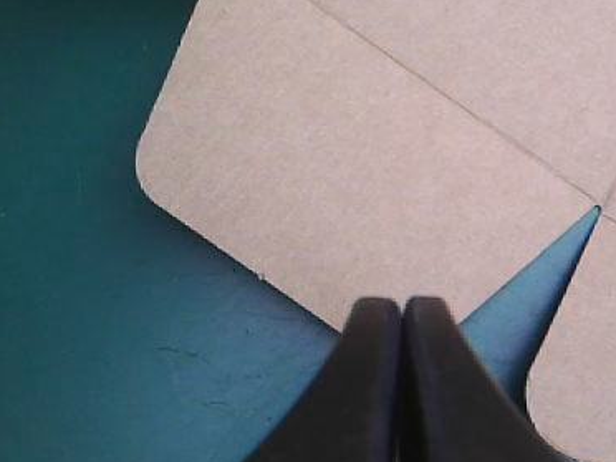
i need the depth for the spot at pixel (191, 419)
Measure in metres.
=> 0.310 m
How far apart, point to point, are the spot at pixel (169, 245) and the spot at pixel (91, 283)? Measure in metres.
=> 0.031 m
Please tell me the depth of the spot at pixel (91, 283) as seen from the camera. Measure in metres.
=> 0.321 m
What distance is the spot at pixel (605, 77) from the camera at? Measure in metres.
=> 0.323 m
For this image, determine the depth of the spot at pixel (133, 57). Measure in metres.
=> 0.338 m
From where this photo was taken, how far away is the spot at pixel (169, 245)? Measure in metres.
=> 0.322 m
Camera distance of the spot at pixel (201, 421)? Measure in metres.
=> 0.310 m
